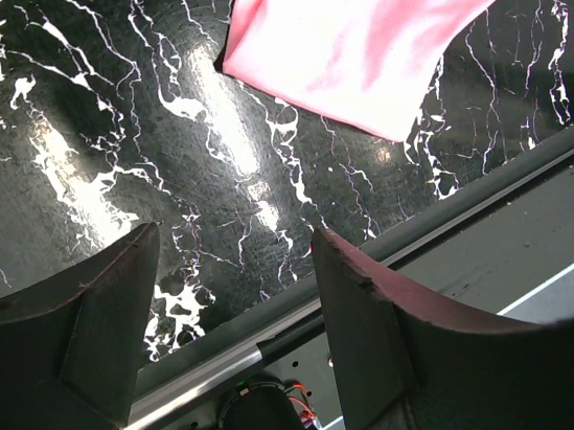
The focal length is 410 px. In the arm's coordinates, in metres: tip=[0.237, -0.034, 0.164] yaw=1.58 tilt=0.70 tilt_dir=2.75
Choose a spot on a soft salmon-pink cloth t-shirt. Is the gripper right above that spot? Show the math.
Soft salmon-pink cloth t-shirt: pixel (347, 14)
Spot straight below the gripper: (171, 163)
Gap right in the image ≈ 0.123 m
Gap up in the image ≈ 0.105 m
Image right, in the arm's axes = (cos(yaw), sin(yaw)) = (cos(1.58), sin(1.58)) = (-0.009, 1.000)
Image up, in the arm's axes = (-sin(yaw), cos(yaw)) = (-1.000, -0.009)
Move = gap right · image right + gap up · image up = 0.123 · (-0.009, 1.000) + 0.105 · (-1.000, -0.009) = (-0.106, 0.122) m
New position = tip + move = (0.237, -0.034) + (-0.106, 0.122) = (0.131, 0.088) m
Distance to move = √((-0.106)² + 0.122²) = 0.162 m
Lined up (within 0.02 m)? 0.162 ≥ 0.02, so no
